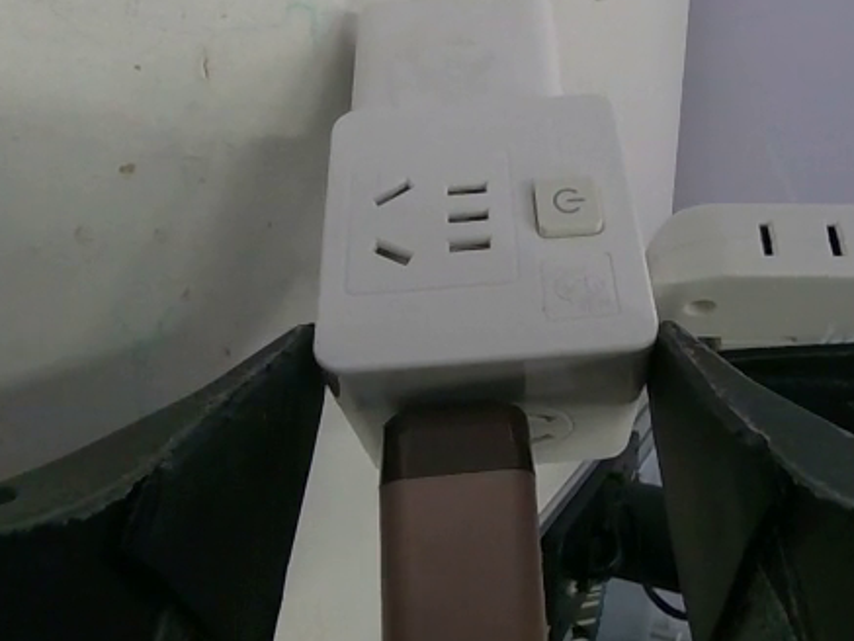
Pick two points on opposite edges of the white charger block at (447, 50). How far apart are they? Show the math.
True span ≈ 5.1 cm
Endpoints: (357, 57), (557, 43)
Span in the image = √((557 - 357)² + (57 - 43)²) = 200 px
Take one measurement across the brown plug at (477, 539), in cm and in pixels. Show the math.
True span ≈ 2.5 cm
Endpoints: (382, 541), (538, 538)
Span in the image = √((538 - 382)² + (541 - 538)²) = 156 px
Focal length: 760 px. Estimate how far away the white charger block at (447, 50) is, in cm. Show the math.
Distance = focal length × true span / span in the image = 760 × 5.1 / 200 = 19.4 cm
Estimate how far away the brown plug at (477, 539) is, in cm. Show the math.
Distance = focal length × true span / span in the image = 760 × 2.5 / 156 = 12.2 cm
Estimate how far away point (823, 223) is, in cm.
14.4
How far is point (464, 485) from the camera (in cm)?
12.6
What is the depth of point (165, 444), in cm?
8.9
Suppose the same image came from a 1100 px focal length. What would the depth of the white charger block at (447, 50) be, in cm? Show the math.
Distance = focal length × true span / span in the image = 1100 × 5.1 / 200 = 28.1 cm
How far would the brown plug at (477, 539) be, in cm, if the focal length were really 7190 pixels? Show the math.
Distance = focal length × true span / span in the image = 7190 × 2.5 / 156 = 115.2 cm
